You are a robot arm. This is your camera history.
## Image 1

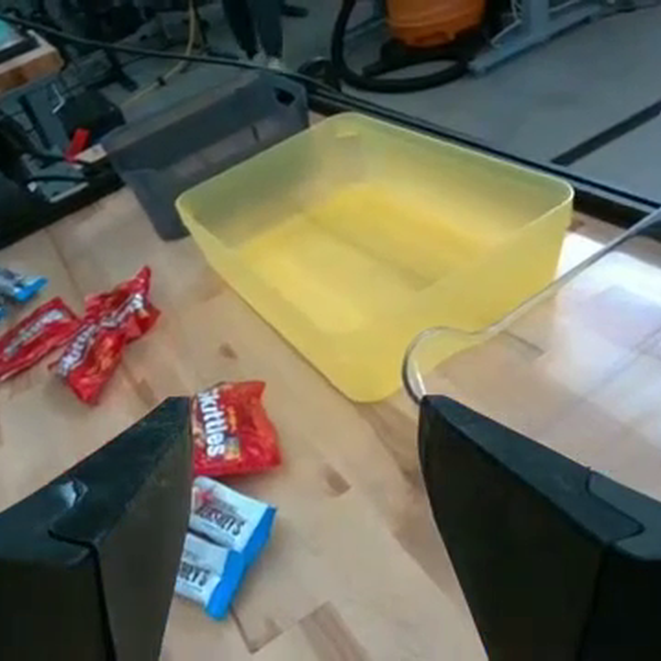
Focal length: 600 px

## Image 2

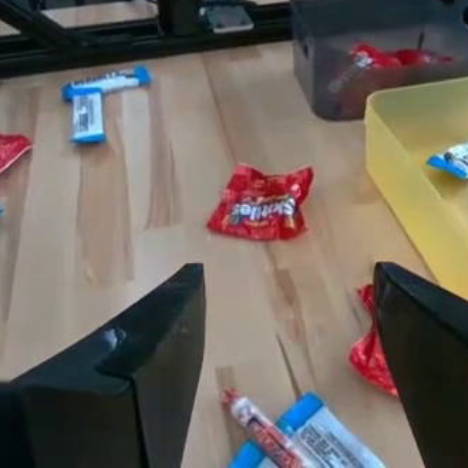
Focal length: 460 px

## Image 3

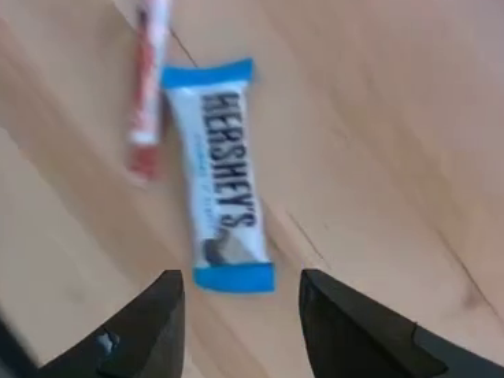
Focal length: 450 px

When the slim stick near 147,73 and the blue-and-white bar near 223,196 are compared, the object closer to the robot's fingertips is the blue-and-white bar.
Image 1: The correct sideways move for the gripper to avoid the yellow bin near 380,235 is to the left.
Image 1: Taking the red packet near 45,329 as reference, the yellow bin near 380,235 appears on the right side in the photo.
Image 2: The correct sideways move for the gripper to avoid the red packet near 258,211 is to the right.
